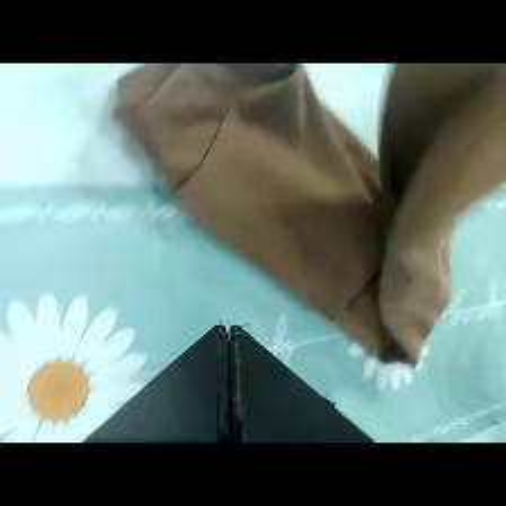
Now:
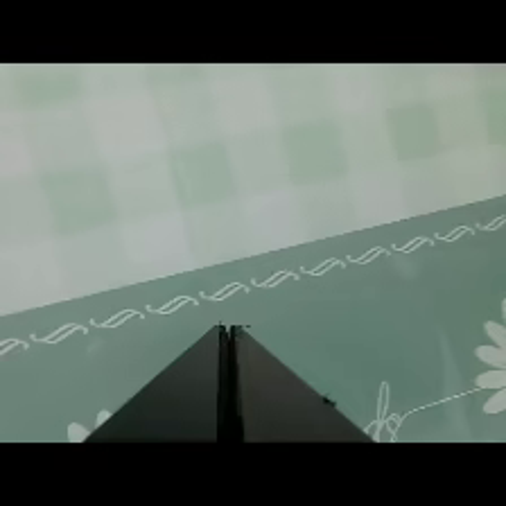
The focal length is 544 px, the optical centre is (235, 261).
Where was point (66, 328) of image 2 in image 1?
[27, 206]
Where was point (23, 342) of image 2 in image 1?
out of view
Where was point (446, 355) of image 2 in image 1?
[332, 303]
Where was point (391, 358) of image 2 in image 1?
[294, 296]
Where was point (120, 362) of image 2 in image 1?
[73, 249]
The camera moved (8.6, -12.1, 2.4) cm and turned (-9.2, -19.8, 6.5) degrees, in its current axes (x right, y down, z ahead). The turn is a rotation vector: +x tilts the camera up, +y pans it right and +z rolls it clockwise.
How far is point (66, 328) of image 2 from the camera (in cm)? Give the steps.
Same point in image 1: (27, 206)
Lens distortion: small
With the camera's turn undone = (27, 206) rotated by (9.2, 19.8, -6.5) degrees = (212, 135)
Shift in y = 135 - 328 = -193 px
Pixels from centre = 135 - 261 = -126 px
Depth = (focal length × move down - pixels from centre × move ahead) / shift = (544 × (-12.1) - (-126) × 2.4) / (-193) = (-6582.4 - (-302.4)) / (-193) = -6280 / (-193) = 32.5 cm
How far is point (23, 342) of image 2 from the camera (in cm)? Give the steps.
Same point in image 1: out of view, so can't triangulate
Estimated depth ≈ 31.9 cm
